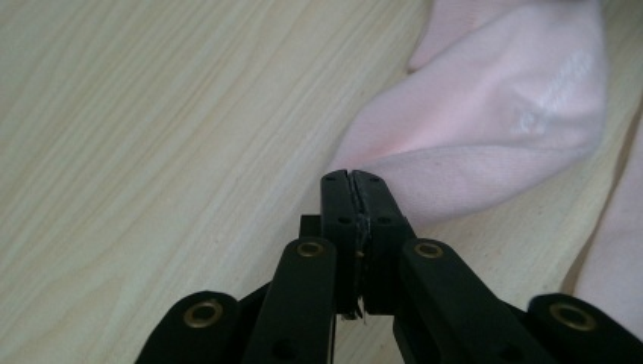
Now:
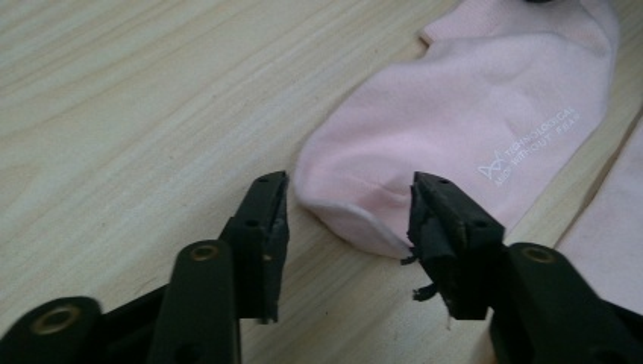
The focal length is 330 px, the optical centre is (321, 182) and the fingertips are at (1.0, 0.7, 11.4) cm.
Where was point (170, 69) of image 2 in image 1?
[197, 167]
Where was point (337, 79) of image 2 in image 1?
[336, 128]
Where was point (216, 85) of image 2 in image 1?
[235, 170]
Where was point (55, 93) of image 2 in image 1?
[120, 214]
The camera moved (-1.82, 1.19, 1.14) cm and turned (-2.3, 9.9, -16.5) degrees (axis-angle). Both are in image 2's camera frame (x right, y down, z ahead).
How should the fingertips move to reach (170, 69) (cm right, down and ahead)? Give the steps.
Same point in image 1: (197, 167)
Lens distortion: small
With the camera's turn undone = (197, 167) rotated by (2.3, -9.9, 16.5) degrees = (139, 106)
Parallax in y = 106 − 69 = 37 px
Pixels from centre = 106 − 182 = -76 px
Depth = (focal length × move down − pixels from centre × move ahead) / parallax = (330 × 1.19 − (-76) × 1.14) / 37 = (392.7 − (-86.64)) / 37 = 479.34 / 37 = 13.0 cm
Right of the camera = (x − centre x) × depth / focal length = (170 − 321) × 13.0 / 330 = -5.9 cm
Down from the camera = (y − centre y) × depth / focal length = (69 − 182) × 13.0 / 330 = -4.5 cm
From the fingertips = (right, down, depth) − fingertips = (-5.9, -4.5, 13.0) − (1.0, 0.7, 11.4) = (-6.9, -5.2, 1.6) cm
Between the fingers? no
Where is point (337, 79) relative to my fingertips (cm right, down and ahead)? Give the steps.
Same point in image 1: (336, 128)
Lens distortion: small
With the camera's turn undone = (336, 128) rotated by (2.3, -9.9, 16.5) degrees = (296, 113)
Parallax in x = 296 − 337 = -41 px
Pixels from centre = 296 − 321 = -25 px
Depth = (focal length × move right − pixels from centre × move ahead) / parallax = (330 × (-1.82) − (-25) × 1.14) / (-41) = (-600.6 − (-28.5)) / (-41) = -572.1 / (-41) = 14.0 cm
Right of the camera = (x − centre x) × depth / focal length = (337 − 321) × 14.0 / 330 = 0.7 cm
Down from the camera = (y − centre y) × depth / focal length = (79 − 182) × 14.0 / 330 = -4.4 cm
From the fingertips = (right, down, depth) − fingertips = (0.7, -4.4, 14.0) − (1.0, 0.7, 11.4) = (-0.3, -5.1, 2.6) cm
Between the fingers? no
